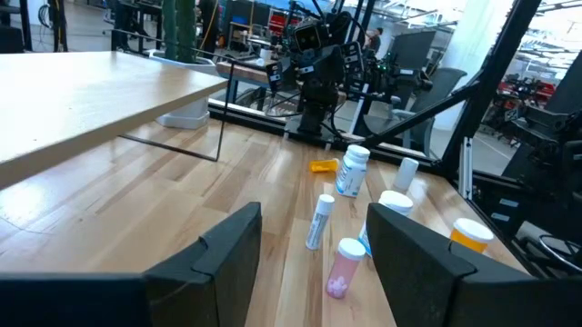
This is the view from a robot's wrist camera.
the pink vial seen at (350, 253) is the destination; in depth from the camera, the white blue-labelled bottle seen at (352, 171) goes closer
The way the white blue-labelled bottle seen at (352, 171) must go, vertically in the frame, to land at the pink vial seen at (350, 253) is down.
